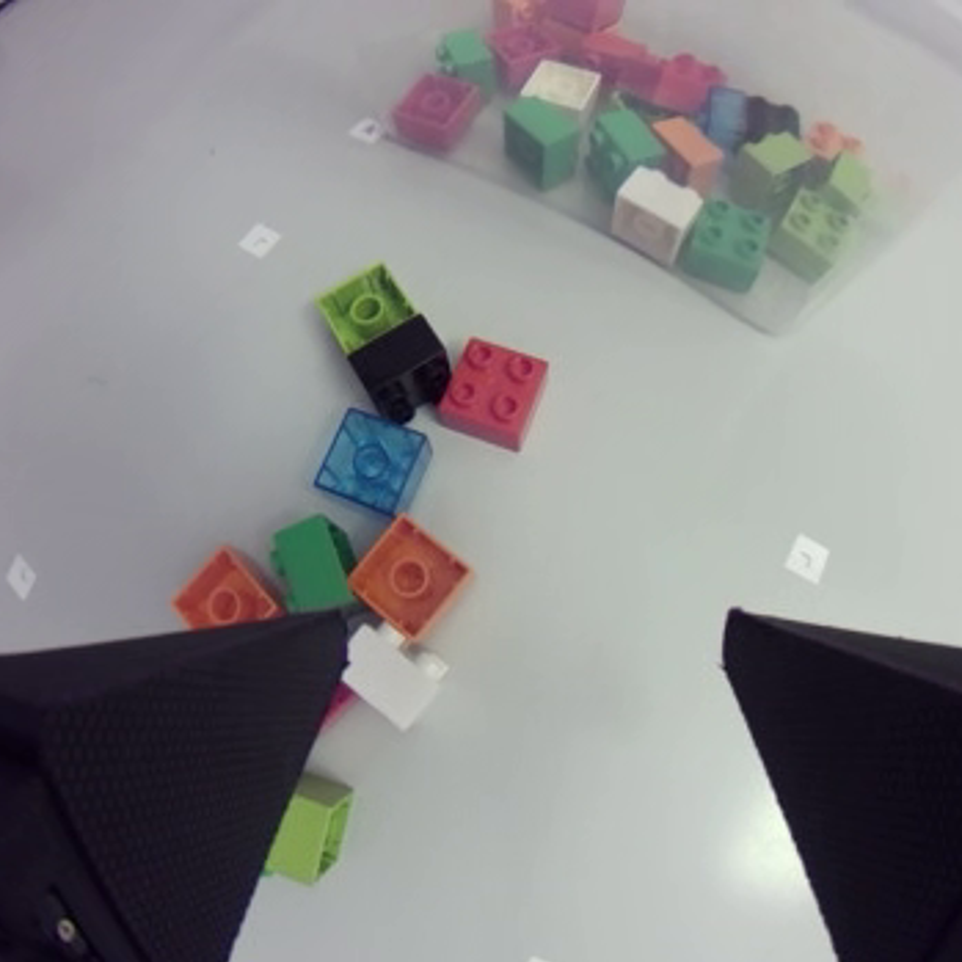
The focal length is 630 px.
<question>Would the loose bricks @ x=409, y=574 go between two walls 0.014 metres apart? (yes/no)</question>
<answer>no</answer>
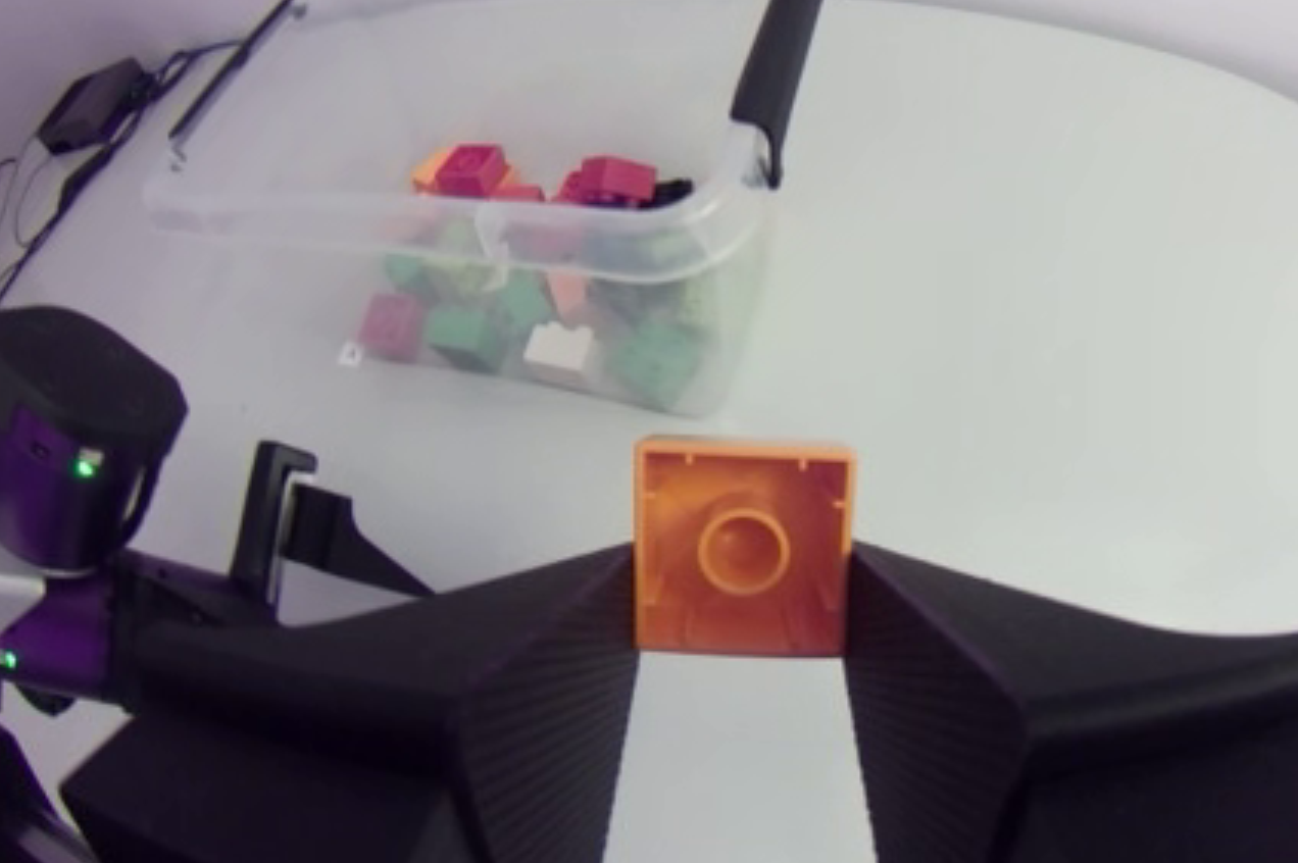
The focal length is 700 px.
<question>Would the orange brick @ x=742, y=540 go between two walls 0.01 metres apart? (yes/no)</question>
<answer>no</answer>
